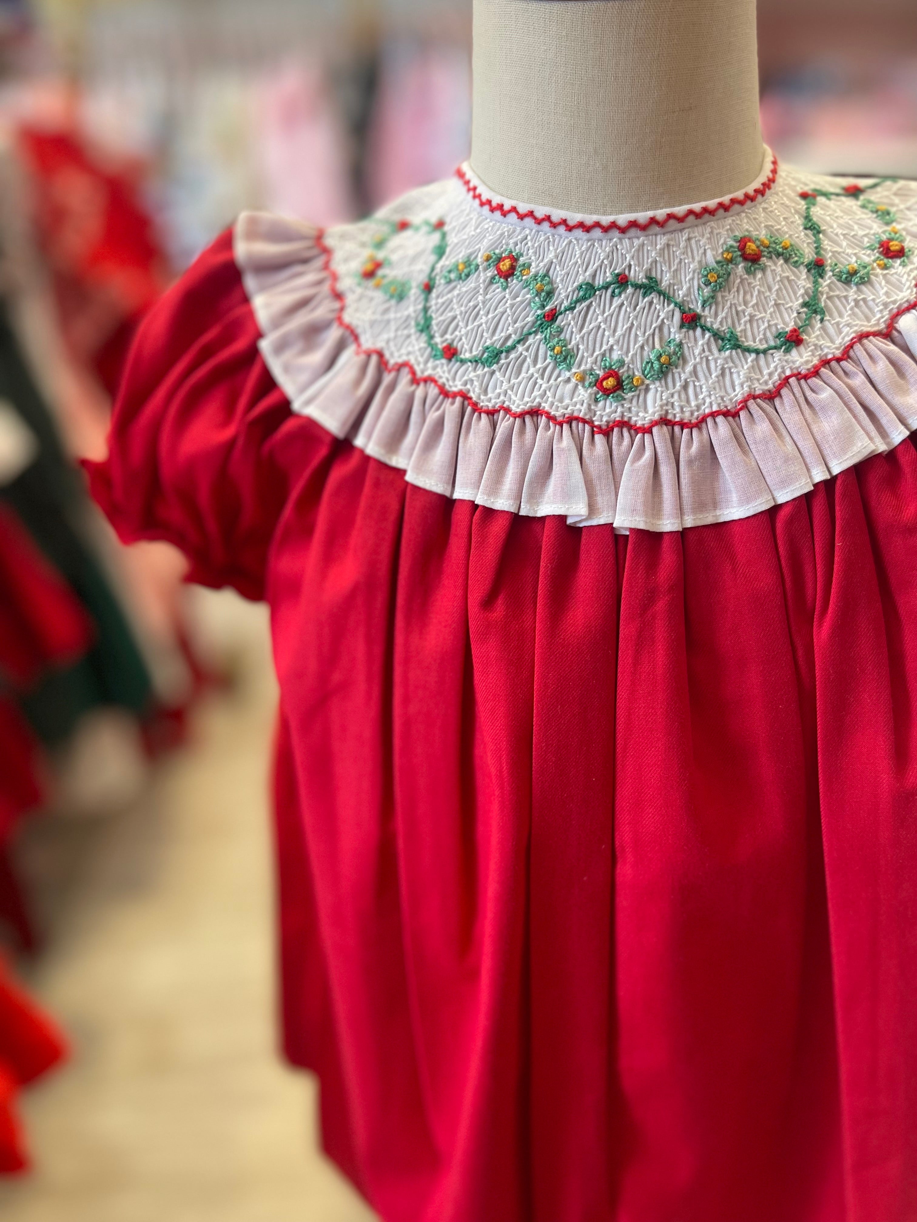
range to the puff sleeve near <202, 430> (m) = 0.492
